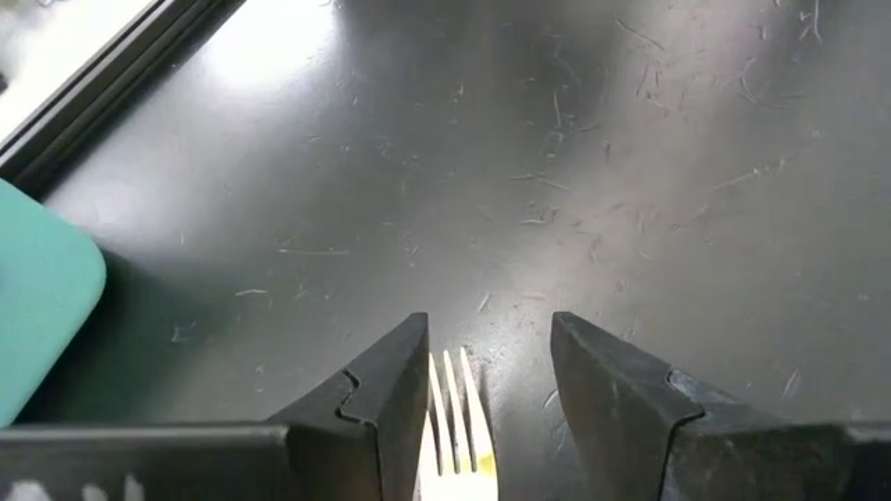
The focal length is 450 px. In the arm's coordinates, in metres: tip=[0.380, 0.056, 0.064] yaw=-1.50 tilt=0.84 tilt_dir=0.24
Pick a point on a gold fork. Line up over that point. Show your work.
Gold fork: pixel (457, 418)
Going straight down, the gripper lands at: (511, 387)
Error right in the picture ~ -0.020 m
Error up in the picture ~ -0.011 m
Picture right, in the arm's axes = (cos(yaw), sin(yaw)) = (cos(-1.50), sin(-1.50)) = (0.071, -0.997)
Picture up, in the arm's axes = (-sin(yaw), cos(yaw)) = (0.997, 0.071)
Move = error right * picture right + error up * picture up = -0.020 * (0.071, -0.997) + (-0.011) * (0.997, 0.071) = (-0.012, 0.019) m
Target = tip + move = (0.380, 0.056) + (-0.012, 0.019) = (0.368, 0.075) m
Distance to move = sqrt((-0.012)**2 + 0.019**2) = 0.022 m
Lined up before moving (within 0.02 m)? 0.022 >= 0.02, so no
